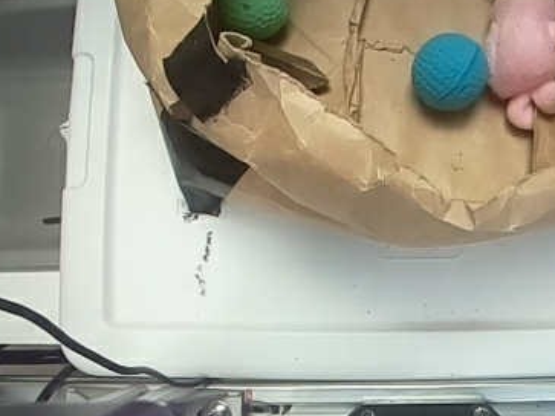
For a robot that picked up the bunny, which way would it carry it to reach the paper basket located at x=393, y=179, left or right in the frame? left
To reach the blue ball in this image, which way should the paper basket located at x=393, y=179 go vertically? up
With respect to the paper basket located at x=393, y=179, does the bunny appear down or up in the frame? up
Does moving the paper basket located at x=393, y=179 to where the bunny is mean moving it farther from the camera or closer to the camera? farther
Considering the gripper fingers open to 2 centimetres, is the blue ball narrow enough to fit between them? no
